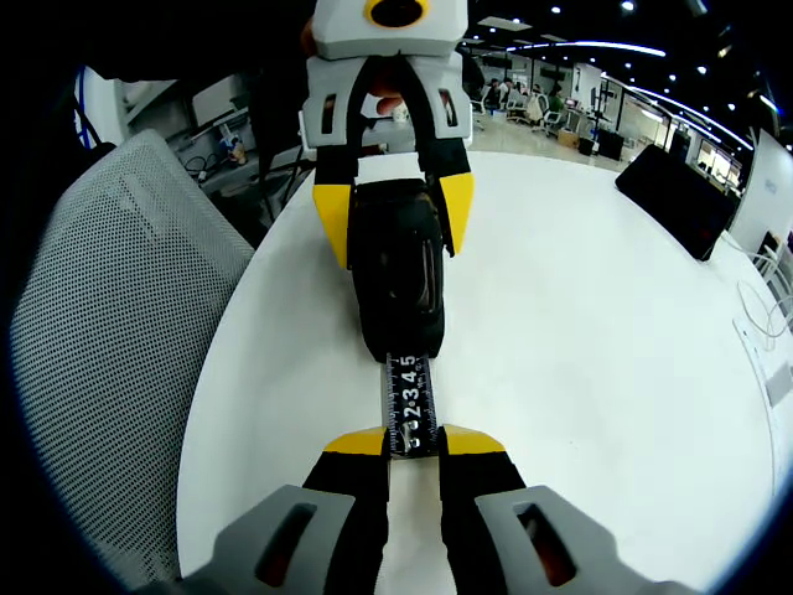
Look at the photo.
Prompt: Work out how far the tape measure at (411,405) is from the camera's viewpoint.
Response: 0.125 m

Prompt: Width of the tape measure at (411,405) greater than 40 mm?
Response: No

